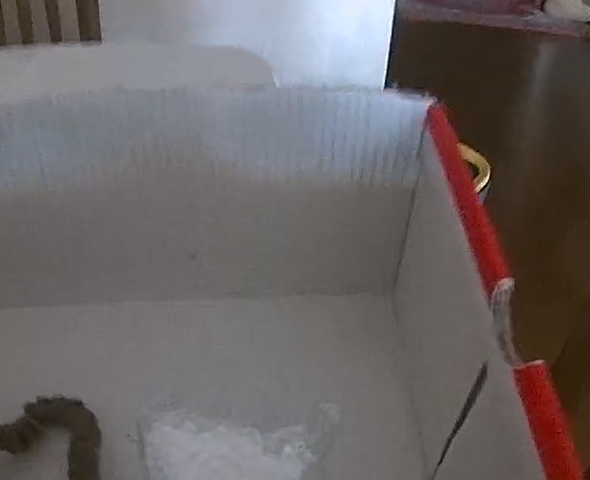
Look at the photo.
- Give me the depth of the point at (549, 116).
- 195cm
- What's the distance from my viewpoint to the point at (408, 16)?
- 233cm
- Compared with the point at (378, 4), is the point at (549, 167) farther from the camera?
- Yes
- Distance of the point at (447, 109) from camera < 80cm?
- No
- What's the distance from my viewpoint to the point at (315, 243)?
- 30cm
